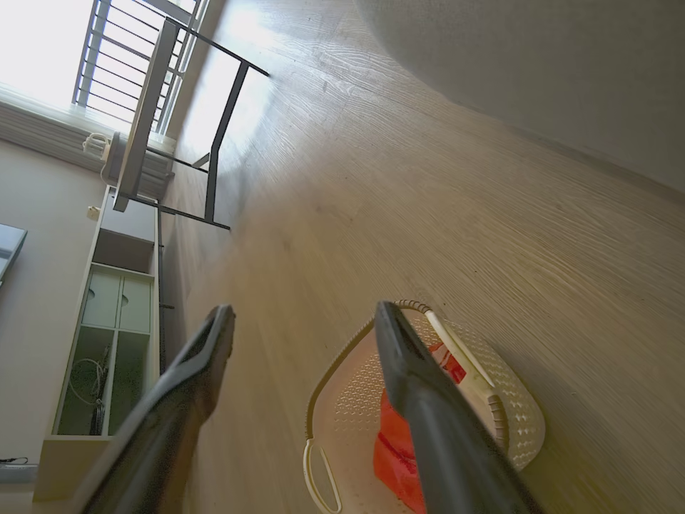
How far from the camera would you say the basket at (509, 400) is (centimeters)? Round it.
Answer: 37
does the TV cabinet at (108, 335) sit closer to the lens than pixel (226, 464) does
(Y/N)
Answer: N.
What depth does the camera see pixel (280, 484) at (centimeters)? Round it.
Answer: 84
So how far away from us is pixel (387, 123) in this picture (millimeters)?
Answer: 825
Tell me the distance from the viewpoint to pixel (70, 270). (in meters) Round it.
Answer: 2.03
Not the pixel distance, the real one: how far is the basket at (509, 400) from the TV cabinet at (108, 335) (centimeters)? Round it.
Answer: 163
